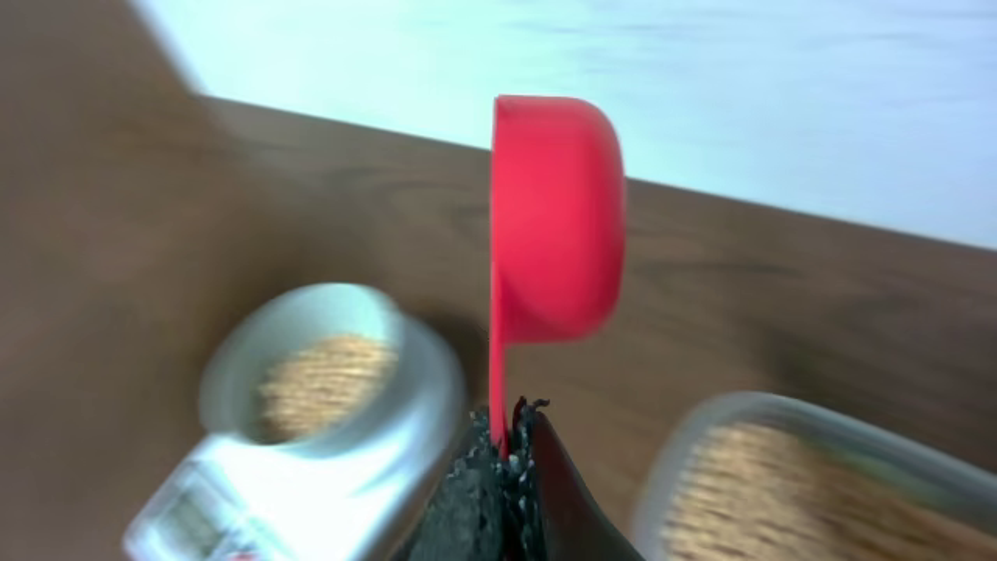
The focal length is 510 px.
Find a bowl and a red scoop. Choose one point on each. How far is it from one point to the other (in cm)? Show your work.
Bowl: pixel (317, 312), depth ~ 35.9 cm
Red scoop: pixel (558, 200), depth ~ 10.1 cm
Difference in the image plane ~ 14.4 cm
Depth difference = 35.9 - 10.1 = 25.8 cm
Straight-line distance = sqrt(difference in the image plane**2 + depth difference**2) = sqrt(14.4**2 + 25.8**2) = 29.5 cm
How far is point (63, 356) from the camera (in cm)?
50.6
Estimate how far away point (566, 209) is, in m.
0.101
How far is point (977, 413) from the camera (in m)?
0.284
